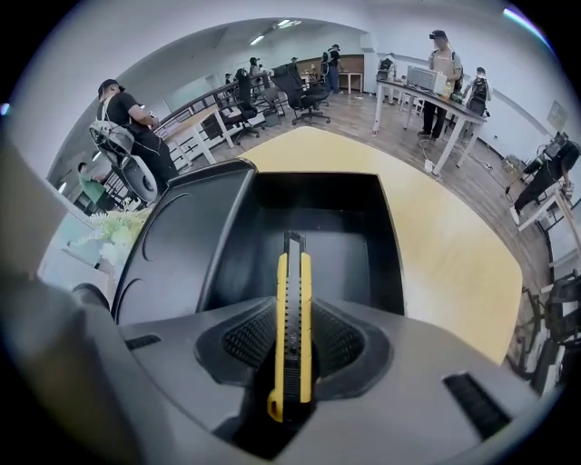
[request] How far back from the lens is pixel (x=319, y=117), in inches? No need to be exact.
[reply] I'd say 81 in.
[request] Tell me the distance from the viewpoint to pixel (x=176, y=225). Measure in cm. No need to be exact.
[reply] It's 11 cm away.
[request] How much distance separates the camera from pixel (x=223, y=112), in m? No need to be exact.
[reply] That's 1.82 m.
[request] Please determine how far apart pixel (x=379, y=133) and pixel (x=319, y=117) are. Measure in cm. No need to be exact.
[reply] Best guess: 113 cm.
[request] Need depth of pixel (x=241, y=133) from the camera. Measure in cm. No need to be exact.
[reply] It's roughly 202 cm from the lens.
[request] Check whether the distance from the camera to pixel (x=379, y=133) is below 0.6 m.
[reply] no
